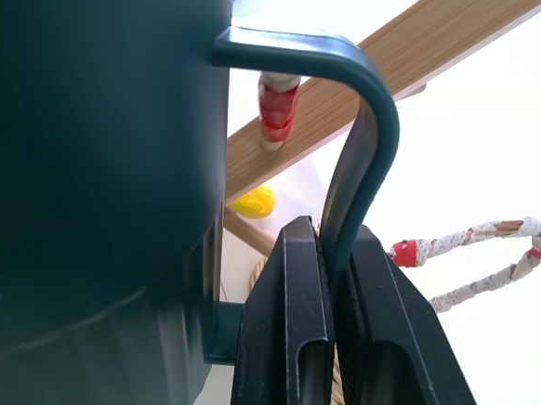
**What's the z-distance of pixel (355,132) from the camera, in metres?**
0.071 metres

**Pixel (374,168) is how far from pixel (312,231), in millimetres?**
25 millimetres

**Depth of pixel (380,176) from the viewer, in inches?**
2.5 inches

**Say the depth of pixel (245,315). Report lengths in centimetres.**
6.4 centimetres

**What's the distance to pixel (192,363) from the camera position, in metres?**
0.095 metres

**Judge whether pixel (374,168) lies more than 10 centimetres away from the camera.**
Nope

